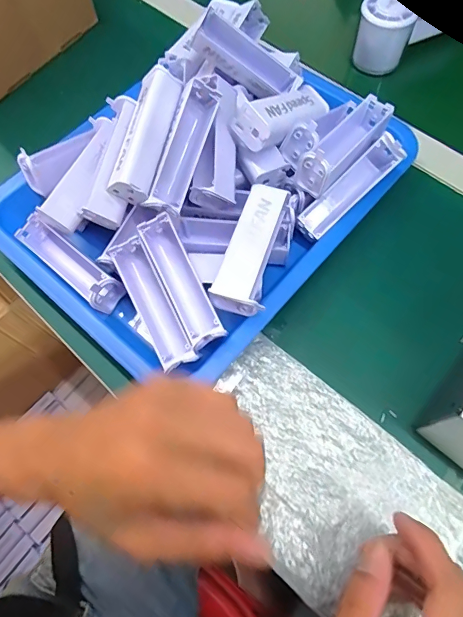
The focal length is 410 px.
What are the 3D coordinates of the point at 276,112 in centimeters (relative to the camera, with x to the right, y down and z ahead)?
(3.6, -15.7, 33.1)

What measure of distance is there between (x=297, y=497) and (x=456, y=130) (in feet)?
1.558

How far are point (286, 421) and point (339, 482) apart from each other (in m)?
0.055

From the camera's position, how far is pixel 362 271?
1.195 feet

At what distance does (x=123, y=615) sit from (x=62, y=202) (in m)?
0.389

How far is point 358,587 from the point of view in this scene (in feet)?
0.710

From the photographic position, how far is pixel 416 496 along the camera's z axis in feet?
0.937

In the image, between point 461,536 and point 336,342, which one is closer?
point 461,536

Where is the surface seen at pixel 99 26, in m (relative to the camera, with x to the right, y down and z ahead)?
(-0.163, -0.348, 0.514)

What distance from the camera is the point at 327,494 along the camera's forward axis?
0.946 feet

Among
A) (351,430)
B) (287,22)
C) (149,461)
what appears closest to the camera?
(149,461)

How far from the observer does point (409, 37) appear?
0.445 m

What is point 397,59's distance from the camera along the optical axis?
18.22 inches

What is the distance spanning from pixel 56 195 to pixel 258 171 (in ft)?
0.540

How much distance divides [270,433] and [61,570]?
27.8cm

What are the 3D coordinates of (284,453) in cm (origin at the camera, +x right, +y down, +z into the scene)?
(3.9, 10.6, 30.0)

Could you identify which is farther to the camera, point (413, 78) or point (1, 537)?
point (1, 537)

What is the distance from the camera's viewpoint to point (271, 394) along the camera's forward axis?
317 mm

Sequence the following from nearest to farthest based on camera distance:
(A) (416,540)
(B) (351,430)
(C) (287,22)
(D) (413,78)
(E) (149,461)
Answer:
(E) (149,461), (A) (416,540), (B) (351,430), (D) (413,78), (C) (287,22)

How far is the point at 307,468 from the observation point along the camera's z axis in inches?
11.63

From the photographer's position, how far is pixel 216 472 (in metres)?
0.199

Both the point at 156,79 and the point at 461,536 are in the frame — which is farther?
the point at 156,79

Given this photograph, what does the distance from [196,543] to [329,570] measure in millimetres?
121
